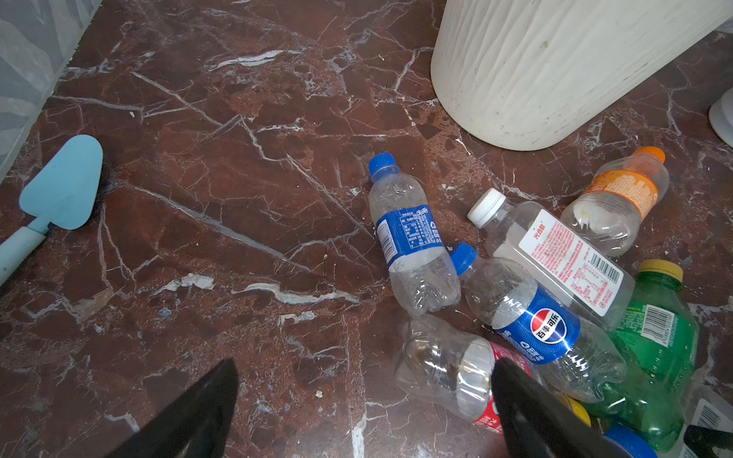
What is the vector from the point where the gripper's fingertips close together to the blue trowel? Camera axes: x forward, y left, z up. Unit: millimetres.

[165, 302, 81]

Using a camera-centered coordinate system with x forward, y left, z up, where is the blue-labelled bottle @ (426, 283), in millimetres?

[212, -50, -43]

